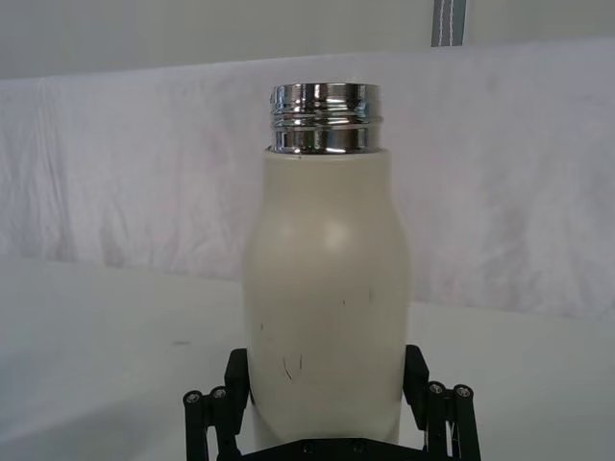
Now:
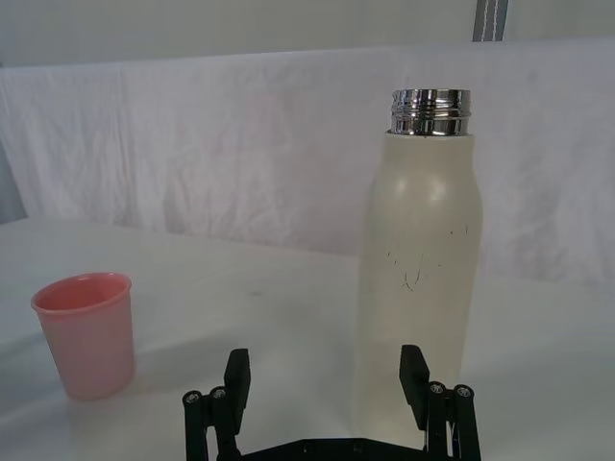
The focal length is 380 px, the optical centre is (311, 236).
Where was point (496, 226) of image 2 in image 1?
[462, 250]
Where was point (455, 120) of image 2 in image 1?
[358, 129]
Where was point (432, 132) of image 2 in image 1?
[326, 148]
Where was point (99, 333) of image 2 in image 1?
out of view
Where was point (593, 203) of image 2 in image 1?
[565, 222]
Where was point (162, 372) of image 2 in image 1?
out of view
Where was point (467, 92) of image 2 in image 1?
[375, 88]
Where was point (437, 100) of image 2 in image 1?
[329, 99]
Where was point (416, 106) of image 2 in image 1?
[300, 109]
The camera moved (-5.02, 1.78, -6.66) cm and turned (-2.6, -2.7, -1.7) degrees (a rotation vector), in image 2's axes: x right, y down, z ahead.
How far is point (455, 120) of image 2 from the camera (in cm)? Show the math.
Match in image 1: (358, 129)
Lens distortion: small
Without the rotation = (358, 129) rotated by (2.6, 2.7, 1.7) degrees = (381, 111)
Disparity in x = 381 - 455 = -74 px
Pixels from centre = 381 - 311 = 70 px
Depth = (focal length × move right - pixels from centre × move ahead) / disparity = (380 × (-5.02) - 70 × (-6.66)) / (-74) = (-1907.6 - (-466.2)) / (-74) = -1441.4 / (-74) = 19.5 cm
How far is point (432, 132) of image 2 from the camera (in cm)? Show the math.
Match in image 1: (326, 148)
Lens distortion: small
Without the rotation = (326, 148) rotated by (2.6, 2.7, 1.7) degrees = (347, 130)
Disparity in x = 347 - 432 = -85 px
Pixels from centre = 347 - 311 = 36 px
Depth = (focal length × move right - pixels from centre × move ahead) / disparity = (380 × (-5.02) - 36 × (-6.66)) / (-85) = (-1907.6 - (-239.76)) / (-85) = -1667.84 / (-85) = 19.6 cm
